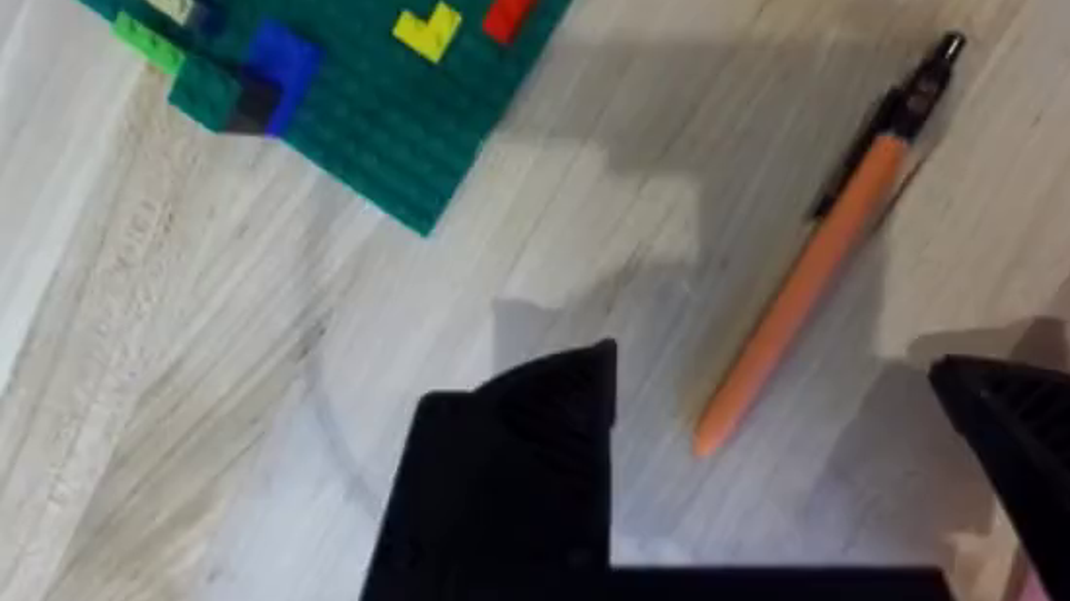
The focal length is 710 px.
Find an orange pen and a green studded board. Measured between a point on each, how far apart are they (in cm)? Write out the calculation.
Orange pen: at (849, 205), depth ≈ 21.4 cm
Green studded board: at (399, 113), depth ≈ 22.5 cm
Difference in the image plane ≈ 14.2 cm
Depth difference = 22.5 − 21.4 = 1.1 cm
Straight-line distance = √(difference in the image plane² + depth difference²) = √(14.2² + 1.1²) = 14.2 cm
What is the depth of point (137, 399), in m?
0.249
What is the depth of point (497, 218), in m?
0.230
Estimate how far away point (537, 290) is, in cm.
23.3
